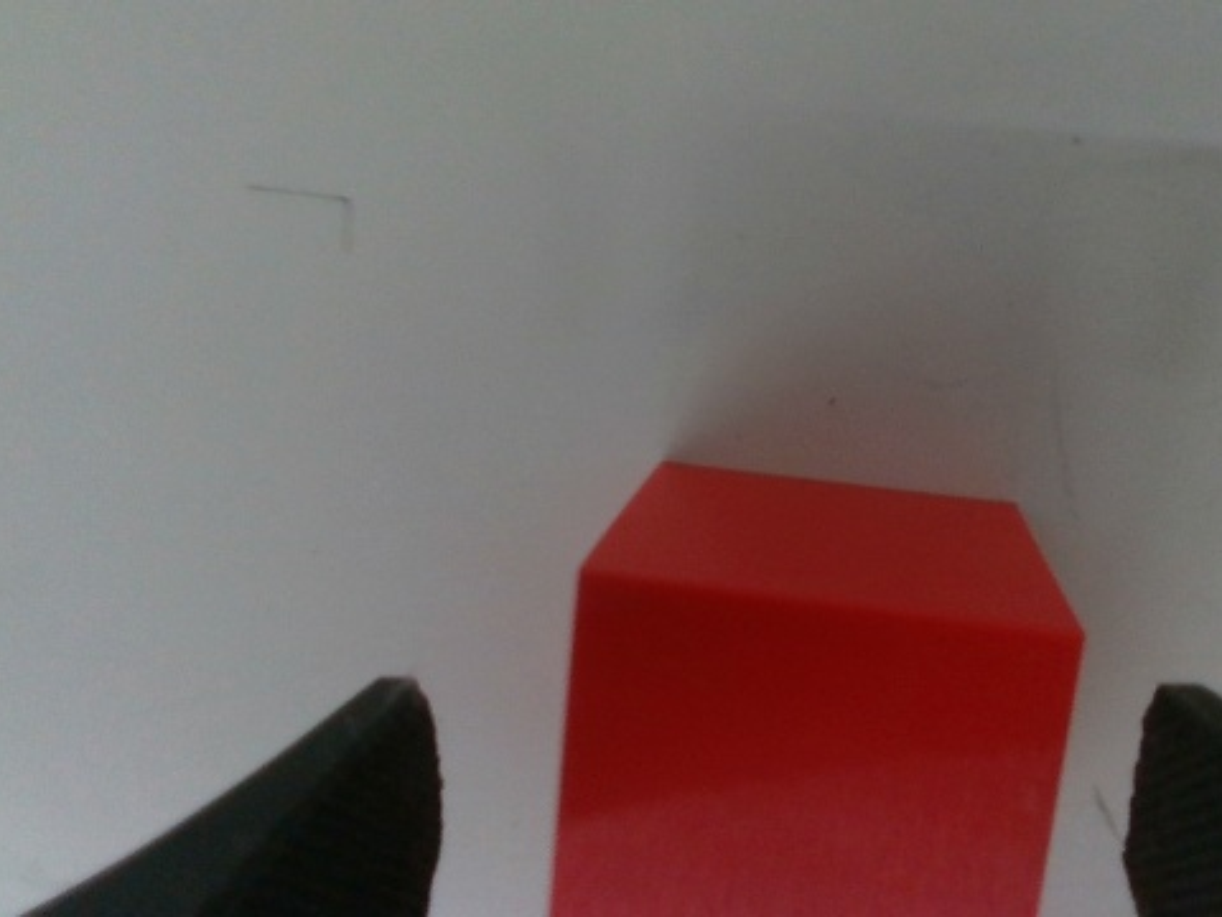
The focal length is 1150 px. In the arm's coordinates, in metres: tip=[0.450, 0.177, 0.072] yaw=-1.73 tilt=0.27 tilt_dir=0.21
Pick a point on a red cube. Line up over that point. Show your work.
Red cube: at (815, 701)
Where the gripper would land: (777, 775)
Error right in the picture ≈ 0.004 m
Error up in the picture ≈ 0.010 m
Picture right, in the arm's axes = (cos(yaw), sin(yaw)) = (cos(-1.73), sin(-1.73)) = (-0.159, -0.987)
Picture up, in the arm's axes = (-sin(yaw), cos(yaw)) = (0.987, -0.159)
Move = error right · picture right + error up · picture up = 0.004 · (-0.159, -0.987) + 0.010 · (0.987, -0.159) = (0.009, -0.006) m
New position = tip + move = (0.450, 0.177) + (0.009, -0.006) = (0.459, 0.171) m
Length of the move = √(0.009² + (-0.006)²) = 0.011 m
Lined up to begin with (within 0.02 m)? 0.011 < 0.02, so yes
